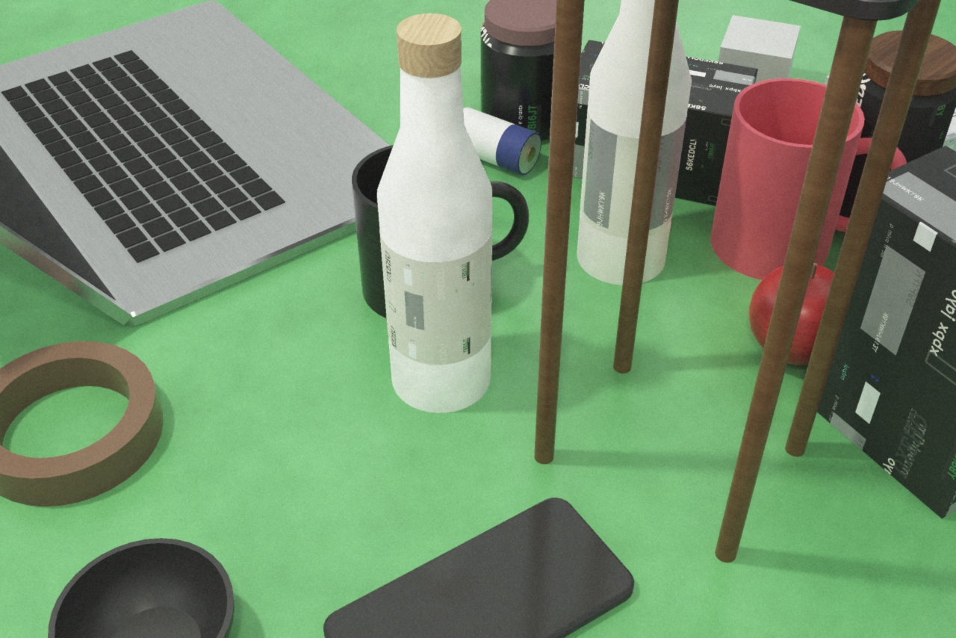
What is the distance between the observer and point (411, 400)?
2.144 ft

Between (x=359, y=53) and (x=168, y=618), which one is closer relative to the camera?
(x=168, y=618)

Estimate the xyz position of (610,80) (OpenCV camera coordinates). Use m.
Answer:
(0.077, -0.138, 0.645)

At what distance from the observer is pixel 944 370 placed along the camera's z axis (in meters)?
0.55

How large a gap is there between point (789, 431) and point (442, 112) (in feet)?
0.91

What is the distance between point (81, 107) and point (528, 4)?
0.36m

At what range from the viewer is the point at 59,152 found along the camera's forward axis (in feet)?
2.72

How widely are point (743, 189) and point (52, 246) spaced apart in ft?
1.40

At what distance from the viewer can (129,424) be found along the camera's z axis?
2.018 ft

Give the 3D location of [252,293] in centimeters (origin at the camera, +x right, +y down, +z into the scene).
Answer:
(-14.7, -1.6, 73.1)

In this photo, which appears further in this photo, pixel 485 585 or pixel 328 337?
pixel 328 337

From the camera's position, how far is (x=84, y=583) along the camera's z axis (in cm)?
53.6

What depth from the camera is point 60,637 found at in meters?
0.52

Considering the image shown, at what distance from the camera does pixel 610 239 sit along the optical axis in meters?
0.71

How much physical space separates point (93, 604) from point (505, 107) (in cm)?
46.6

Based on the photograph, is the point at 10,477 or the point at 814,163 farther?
the point at 10,477

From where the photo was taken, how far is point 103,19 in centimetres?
100.5

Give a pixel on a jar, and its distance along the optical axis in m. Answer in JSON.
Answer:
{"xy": [518, 62], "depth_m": 0.805}
